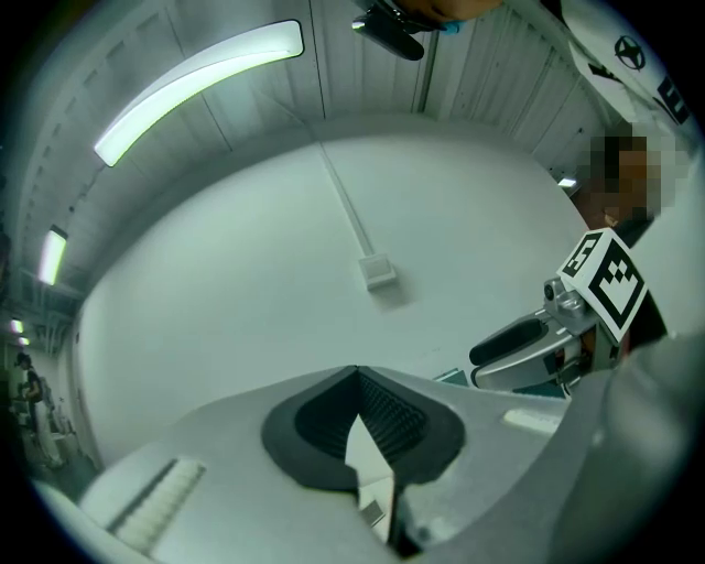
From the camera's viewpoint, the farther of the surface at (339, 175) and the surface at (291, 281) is the surface at (339, 175).
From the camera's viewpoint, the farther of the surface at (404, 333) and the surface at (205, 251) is the surface at (205, 251).
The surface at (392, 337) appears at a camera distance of 17 inches.
